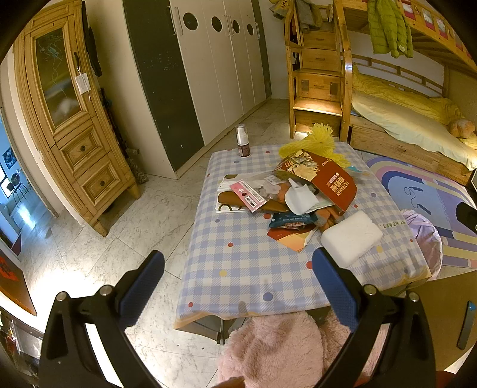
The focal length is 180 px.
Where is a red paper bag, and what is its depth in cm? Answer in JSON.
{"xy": [330, 179], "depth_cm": 30.2}
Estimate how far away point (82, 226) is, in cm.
106.0
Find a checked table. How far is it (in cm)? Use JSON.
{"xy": [256, 268], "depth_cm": 27.5}
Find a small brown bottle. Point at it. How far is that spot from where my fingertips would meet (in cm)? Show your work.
Where the fingertips would meet: at (237, 249), depth ≈ 13.1 cm
Small brown bottle: at (243, 144), depth ≈ 49.0 cm
Ahead = object depth − fingertip depth = 49.0 − 13.1 = 35.9 cm
Right of the fingertips ≈ 1.4 cm
Down from the fingertips ≈ -19.2 cm
Straight-line distance = √(ahead² + right² + down²) = √(35.9² + 1.4² + (-19.2)²) = 40.7 cm
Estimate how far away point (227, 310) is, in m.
0.231
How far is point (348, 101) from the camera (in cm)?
100.4
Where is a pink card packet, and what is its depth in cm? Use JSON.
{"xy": [249, 195], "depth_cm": 35.7}
